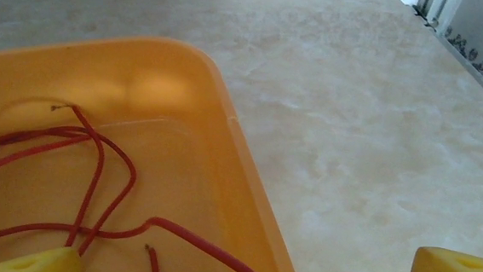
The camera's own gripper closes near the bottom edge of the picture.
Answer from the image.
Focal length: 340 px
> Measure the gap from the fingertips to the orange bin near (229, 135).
7.8 centimetres
